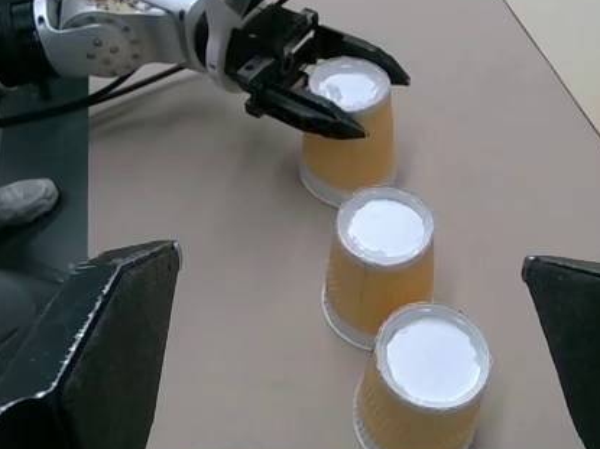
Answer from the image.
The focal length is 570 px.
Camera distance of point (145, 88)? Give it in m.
0.501 m.
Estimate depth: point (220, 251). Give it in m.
0.397 m.
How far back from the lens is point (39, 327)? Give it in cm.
6.6 cm.
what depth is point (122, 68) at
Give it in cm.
42.3 cm.
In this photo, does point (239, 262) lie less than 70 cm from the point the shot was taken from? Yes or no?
Yes.
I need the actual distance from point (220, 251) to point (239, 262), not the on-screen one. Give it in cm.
1.6 cm.
